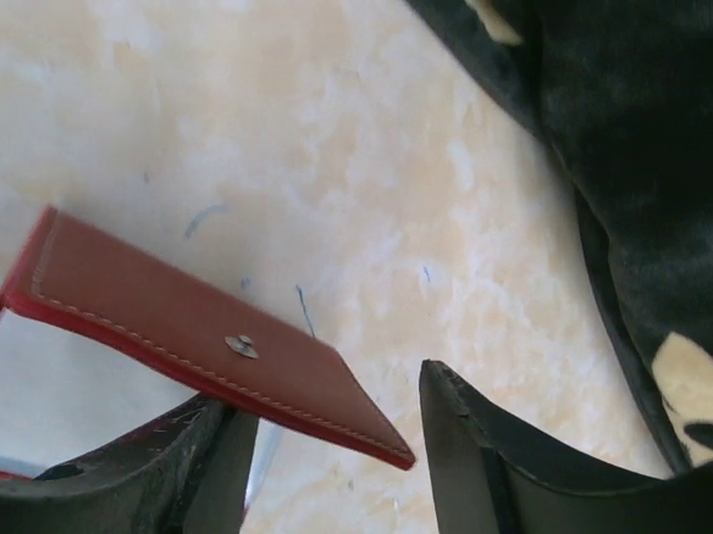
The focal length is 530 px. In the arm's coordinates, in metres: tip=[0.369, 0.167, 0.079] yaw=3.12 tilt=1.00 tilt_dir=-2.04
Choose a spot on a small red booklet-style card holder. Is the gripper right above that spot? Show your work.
Small red booklet-style card holder: pixel (112, 335)
Going straight down, the gripper lands at: (312, 362)
Error right in the picture ≈ -0.063 m
Error up in the picture ≈ 0.013 m
Picture right, in the arm's axes = (cos(yaw), sin(yaw)) = (cos(3.12), sin(3.12)) = (-1.000, 0.022)
Picture up, in the arm's axes = (-sin(yaw), cos(yaw)) = (-0.022, -1.000)
Move = error right × picture right + error up × picture up = -0.063 × (-1.000, 0.022) + 0.013 × (-0.022, -1.000) = (0.063, -0.014) m
Target = tip + move = (0.369, 0.167) + (0.063, -0.014) = (0.432, 0.153) m
Length of the move = √(0.063² + (-0.014)²) = 0.065 m
Lined up (within 0.02 m)? 0.065 ≥ 0.02, so no
